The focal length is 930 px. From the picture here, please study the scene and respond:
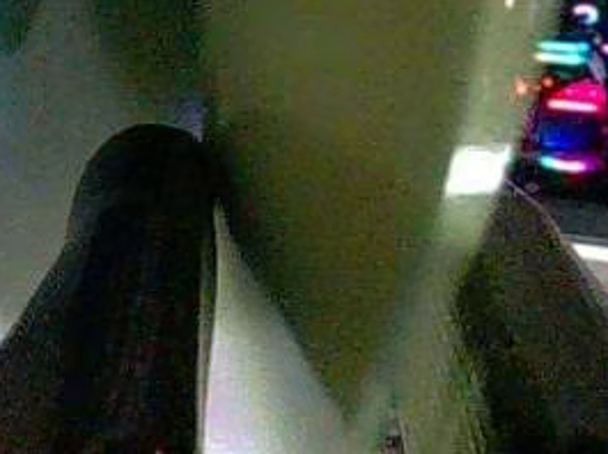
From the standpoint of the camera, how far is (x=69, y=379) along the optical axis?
2.54 inches

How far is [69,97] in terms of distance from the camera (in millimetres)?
110

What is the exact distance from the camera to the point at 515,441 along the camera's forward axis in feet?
0.217

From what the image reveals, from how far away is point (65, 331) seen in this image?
0.219ft

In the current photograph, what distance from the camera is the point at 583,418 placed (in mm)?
65

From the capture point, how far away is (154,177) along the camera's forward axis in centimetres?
8.0
